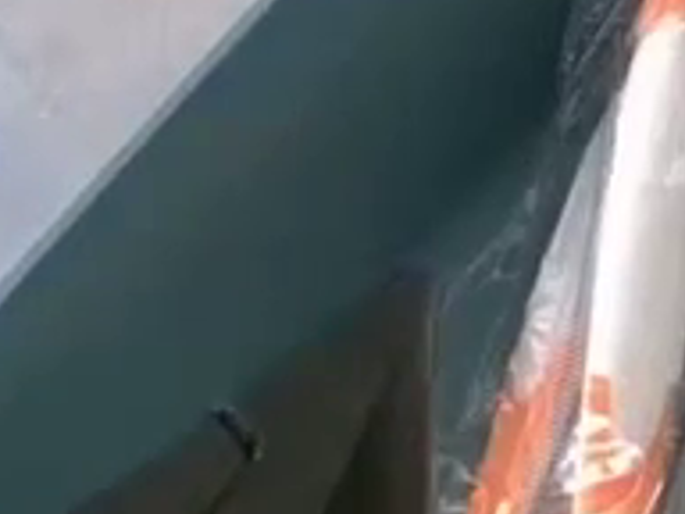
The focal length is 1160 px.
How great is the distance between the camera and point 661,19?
155 mm

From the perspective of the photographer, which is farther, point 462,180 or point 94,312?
point 462,180

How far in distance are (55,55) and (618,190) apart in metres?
1.28

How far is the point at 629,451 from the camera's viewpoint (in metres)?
0.16

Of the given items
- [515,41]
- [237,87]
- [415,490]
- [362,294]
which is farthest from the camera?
[362,294]

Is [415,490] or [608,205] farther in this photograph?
[608,205]

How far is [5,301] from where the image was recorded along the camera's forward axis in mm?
154

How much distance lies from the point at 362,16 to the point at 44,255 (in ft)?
0.17

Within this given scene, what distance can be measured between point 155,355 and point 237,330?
0.01m

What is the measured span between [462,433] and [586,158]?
5.9 centimetres

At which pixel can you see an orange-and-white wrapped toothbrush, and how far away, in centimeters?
[629, 262], 15.8 centimeters

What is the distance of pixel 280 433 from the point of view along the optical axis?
0.246 feet

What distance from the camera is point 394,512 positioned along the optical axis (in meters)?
0.08

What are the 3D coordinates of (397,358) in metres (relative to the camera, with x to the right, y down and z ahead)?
(0.004, 0.007, 0.086)

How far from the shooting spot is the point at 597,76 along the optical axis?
17.0 cm

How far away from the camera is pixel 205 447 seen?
0.242 ft

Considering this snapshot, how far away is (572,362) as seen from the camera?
0.534 feet

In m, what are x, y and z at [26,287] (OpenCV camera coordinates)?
(-0.040, 0.003, 0.155)
